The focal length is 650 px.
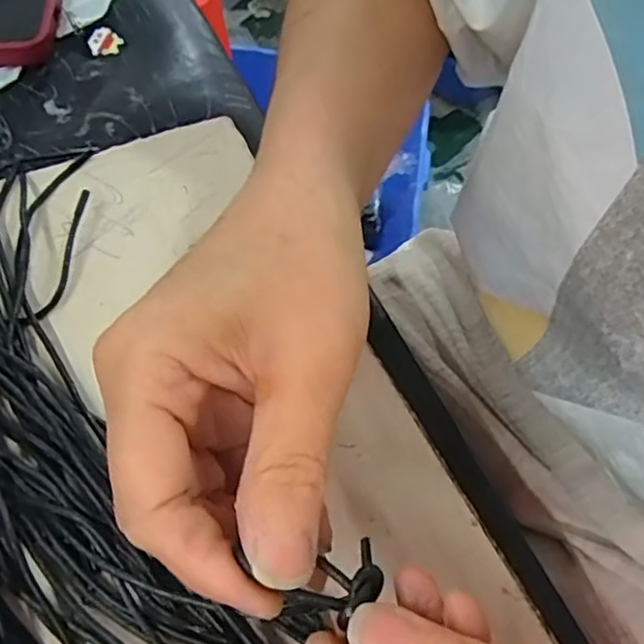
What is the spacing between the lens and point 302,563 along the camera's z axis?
0.503 ft

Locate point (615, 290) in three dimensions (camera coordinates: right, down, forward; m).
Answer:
(0.109, -0.010, 0.244)

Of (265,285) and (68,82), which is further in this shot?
(68,82)

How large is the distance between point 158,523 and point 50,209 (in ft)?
0.669

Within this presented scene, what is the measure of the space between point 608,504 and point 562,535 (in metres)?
0.035

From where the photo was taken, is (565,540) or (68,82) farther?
(68,82)

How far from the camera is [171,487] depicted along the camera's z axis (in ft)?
0.495

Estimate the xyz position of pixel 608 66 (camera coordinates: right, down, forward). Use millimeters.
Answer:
(94, -83, 222)

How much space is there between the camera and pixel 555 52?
9.28 inches

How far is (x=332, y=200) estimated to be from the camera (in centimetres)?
18.2

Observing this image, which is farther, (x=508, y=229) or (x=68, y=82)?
(x=68, y=82)

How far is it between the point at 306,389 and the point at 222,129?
0.719ft

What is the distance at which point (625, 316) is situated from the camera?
0.246 meters

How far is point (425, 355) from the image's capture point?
384mm

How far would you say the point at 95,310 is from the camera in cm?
27.3

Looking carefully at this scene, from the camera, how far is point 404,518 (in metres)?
0.229

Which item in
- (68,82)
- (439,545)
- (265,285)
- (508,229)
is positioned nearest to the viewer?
(265,285)

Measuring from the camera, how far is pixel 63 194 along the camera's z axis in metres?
0.311

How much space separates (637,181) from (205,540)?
18.6 centimetres

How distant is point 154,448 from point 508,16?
22.1 cm

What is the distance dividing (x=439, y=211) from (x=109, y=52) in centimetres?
26.7

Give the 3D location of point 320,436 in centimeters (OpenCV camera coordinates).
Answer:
(-0.1, 2.9, 15.8)

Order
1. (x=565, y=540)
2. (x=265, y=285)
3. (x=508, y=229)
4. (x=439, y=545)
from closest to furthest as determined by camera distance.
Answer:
(x=265, y=285) → (x=439, y=545) → (x=508, y=229) → (x=565, y=540)
